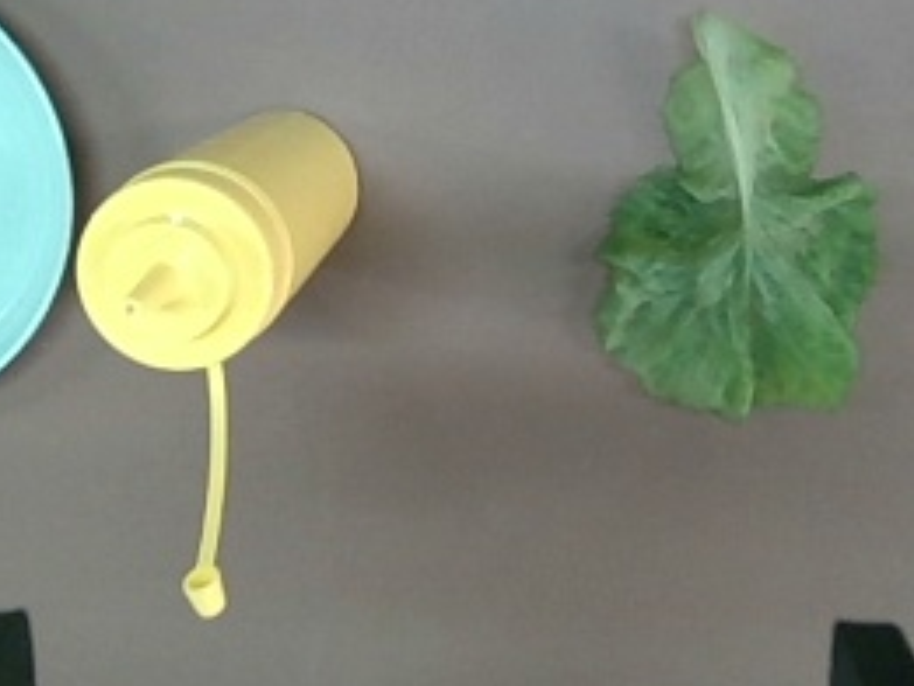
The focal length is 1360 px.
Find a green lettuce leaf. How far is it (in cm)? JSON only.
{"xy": [740, 260], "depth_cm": 55.6}
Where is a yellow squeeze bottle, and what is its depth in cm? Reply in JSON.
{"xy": [201, 246], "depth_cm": 40.4}
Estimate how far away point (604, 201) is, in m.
0.57
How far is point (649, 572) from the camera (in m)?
0.60
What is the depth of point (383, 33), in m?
0.56
